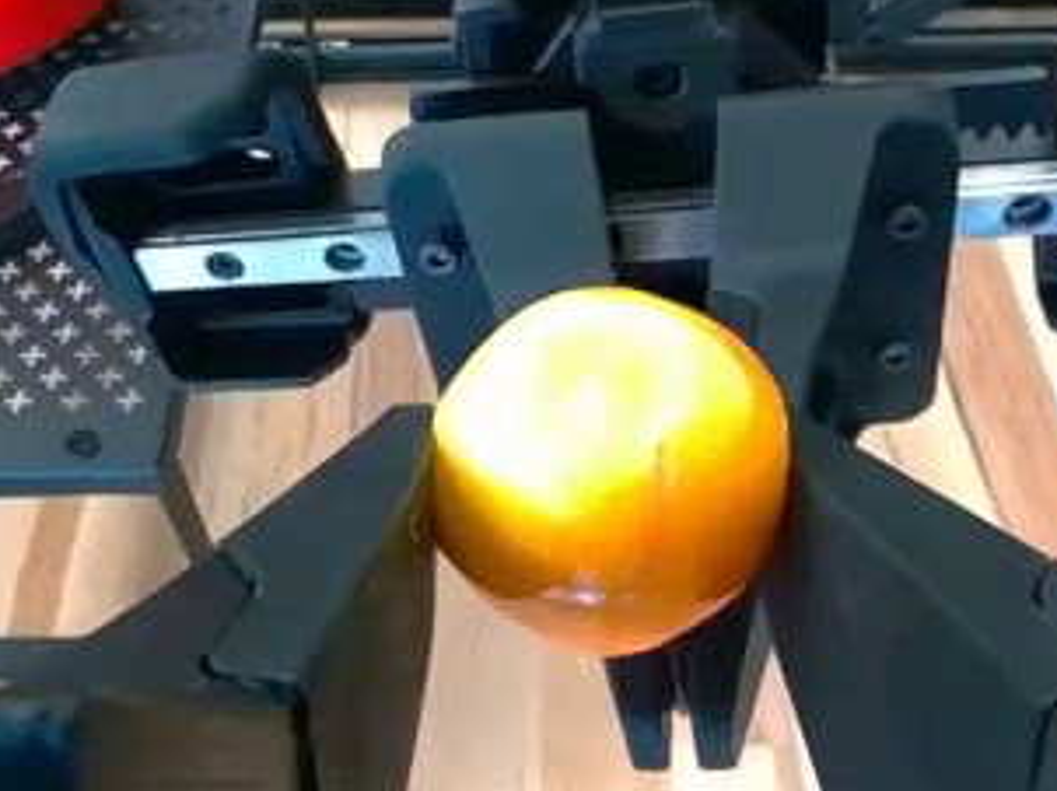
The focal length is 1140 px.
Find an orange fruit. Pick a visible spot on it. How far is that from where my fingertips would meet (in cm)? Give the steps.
Where the fingertips would meet: pixel (606, 485), depth ≈ 11.0 cm
Orange fruit: pixel (614, 418), depth ≈ 8.9 cm
Forward = object depth - fingertip depth = 8.9 - 11.0 = -2.1 cm
Right of the fingertips ≈ -0.1 cm
Down from the fingertips ≈ -0.9 cm
Distance = sqrt(forward^2 + right^2 + down^2) = sqrt((-2.1)^2 + (-0.1)^2 + (-0.9)^2) = 2.3 cm
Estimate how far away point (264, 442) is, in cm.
47.2
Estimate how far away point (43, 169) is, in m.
0.168
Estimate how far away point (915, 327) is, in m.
0.161
